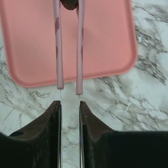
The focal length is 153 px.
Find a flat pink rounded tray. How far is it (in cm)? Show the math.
Pixel: (102, 42)
Endpoints: (5, 47), (136, 47)
Size in pixels = 136 − 5 = 131 px
Physical size ≈ 22.6 cm
Depth = focal length × physical size / size in pixels = 153 × 22.6 / 131 = 26.4 cm
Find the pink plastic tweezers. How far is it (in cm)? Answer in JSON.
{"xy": [79, 47], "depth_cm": 14.1}
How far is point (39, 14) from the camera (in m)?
0.263
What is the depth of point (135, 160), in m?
0.030
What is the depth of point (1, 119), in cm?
27.7
